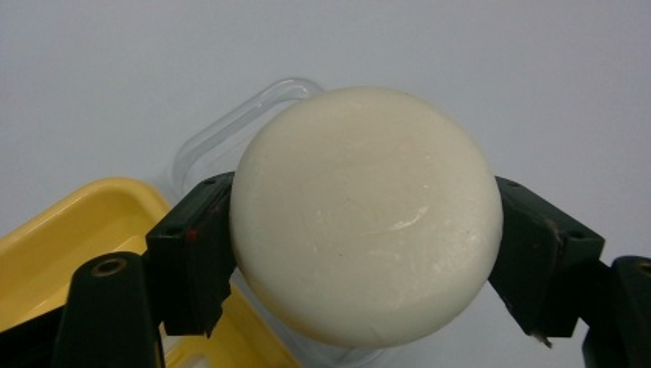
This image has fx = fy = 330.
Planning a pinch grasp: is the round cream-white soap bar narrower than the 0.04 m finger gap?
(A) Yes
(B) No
(B)
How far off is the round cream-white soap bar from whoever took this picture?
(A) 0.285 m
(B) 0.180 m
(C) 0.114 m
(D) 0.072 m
(D)
